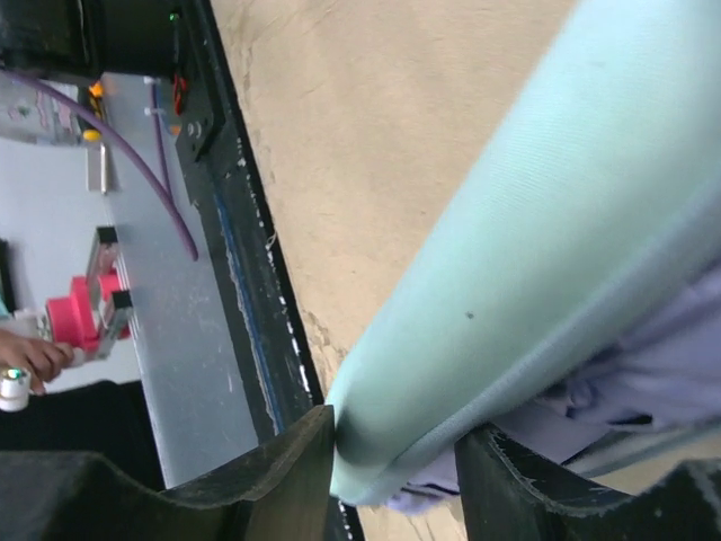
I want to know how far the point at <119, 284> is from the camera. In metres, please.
Around 0.874 metres.
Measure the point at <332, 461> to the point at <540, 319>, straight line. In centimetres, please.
Straight line: 7.3 centimetres.
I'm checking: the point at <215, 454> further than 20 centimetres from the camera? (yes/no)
Yes
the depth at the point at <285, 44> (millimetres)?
I'd estimate 308 millimetres.
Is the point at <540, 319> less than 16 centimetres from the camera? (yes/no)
Yes
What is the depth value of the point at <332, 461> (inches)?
Maybe 5.3 inches.
